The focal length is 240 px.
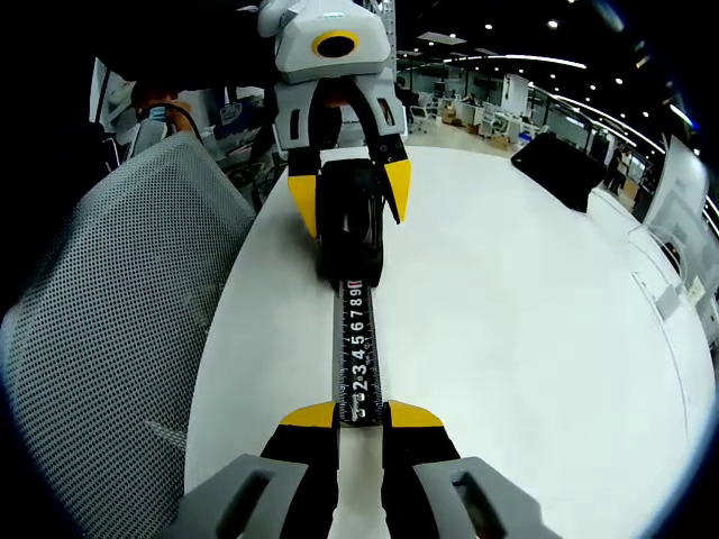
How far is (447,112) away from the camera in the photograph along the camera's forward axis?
10.632ft

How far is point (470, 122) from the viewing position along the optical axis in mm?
3028

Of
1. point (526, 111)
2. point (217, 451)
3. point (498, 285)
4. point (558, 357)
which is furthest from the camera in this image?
point (526, 111)

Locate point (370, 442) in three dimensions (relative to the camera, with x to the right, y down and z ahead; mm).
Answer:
(4, 86, 109)

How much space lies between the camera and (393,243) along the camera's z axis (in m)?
0.222

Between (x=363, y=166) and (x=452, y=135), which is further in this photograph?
(x=452, y=135)

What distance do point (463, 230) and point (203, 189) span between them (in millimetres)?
298

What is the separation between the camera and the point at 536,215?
0.901 ft

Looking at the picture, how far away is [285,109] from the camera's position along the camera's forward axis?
0.135m

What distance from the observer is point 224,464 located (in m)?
0.093

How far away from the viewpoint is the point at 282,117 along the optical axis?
0.453ft

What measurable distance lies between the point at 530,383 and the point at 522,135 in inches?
171.41

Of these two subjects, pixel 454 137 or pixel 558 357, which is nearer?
pixel 558 357

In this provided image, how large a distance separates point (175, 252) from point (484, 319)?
275 millimetres

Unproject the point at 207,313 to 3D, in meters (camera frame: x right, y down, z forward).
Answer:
(-0.151, 0.029, 0.196)

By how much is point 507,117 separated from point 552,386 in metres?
4.043

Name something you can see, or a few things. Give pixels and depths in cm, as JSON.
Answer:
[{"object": "blade", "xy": [356, 355], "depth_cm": 13.3}, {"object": "case", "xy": [349, 219], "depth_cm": 15.4}]

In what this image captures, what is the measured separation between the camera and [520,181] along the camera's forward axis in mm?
370
